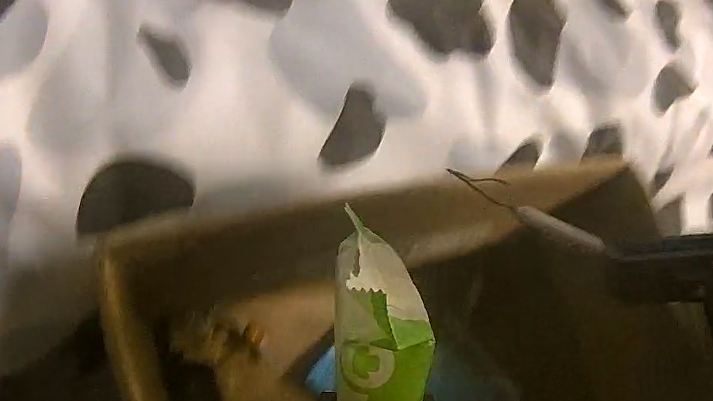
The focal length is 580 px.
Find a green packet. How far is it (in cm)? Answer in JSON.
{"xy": [384, 338], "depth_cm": 11.8}
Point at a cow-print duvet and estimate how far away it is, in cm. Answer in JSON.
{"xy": [53, 9], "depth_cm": 19.1}
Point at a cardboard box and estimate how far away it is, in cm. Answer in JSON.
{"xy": [595, 366], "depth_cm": 32.1}
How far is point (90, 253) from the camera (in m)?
0.21
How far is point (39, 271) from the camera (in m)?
0.21
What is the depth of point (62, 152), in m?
0.19
